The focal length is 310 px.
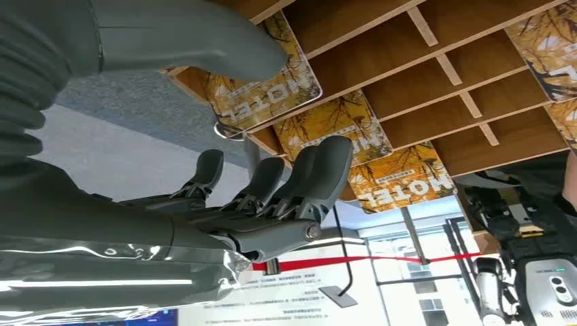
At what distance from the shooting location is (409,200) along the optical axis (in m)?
0.25

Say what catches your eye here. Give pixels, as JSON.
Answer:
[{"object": "rack", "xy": [408, 61]}]

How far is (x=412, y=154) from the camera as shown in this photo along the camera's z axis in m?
0.25
